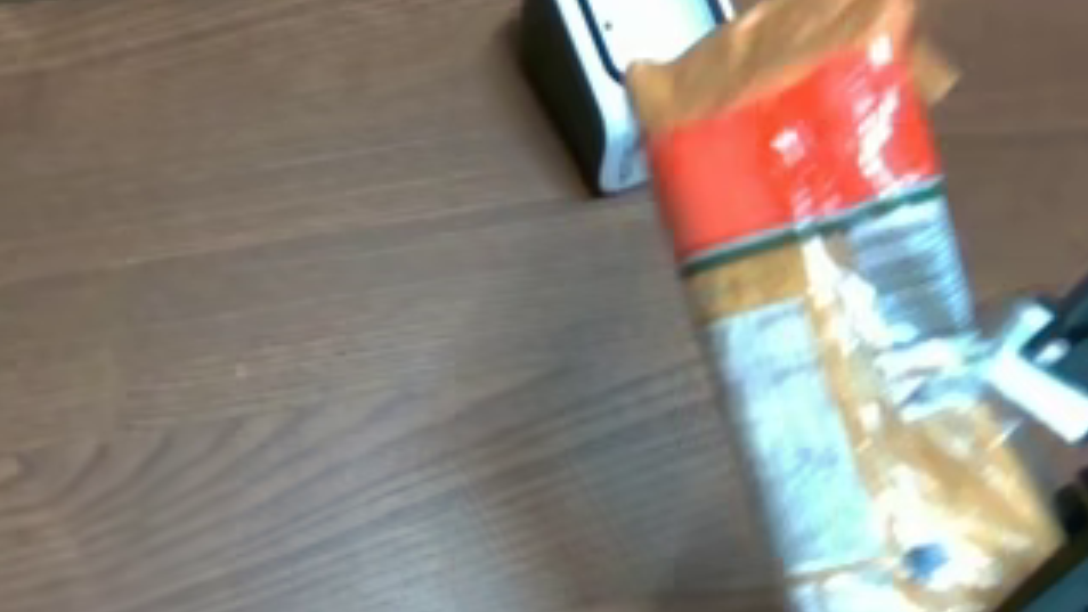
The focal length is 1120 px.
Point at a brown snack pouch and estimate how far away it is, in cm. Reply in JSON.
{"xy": [785, 111], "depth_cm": 31.7}
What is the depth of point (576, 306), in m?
0.572
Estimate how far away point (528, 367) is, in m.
0.557
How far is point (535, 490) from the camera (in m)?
0.536
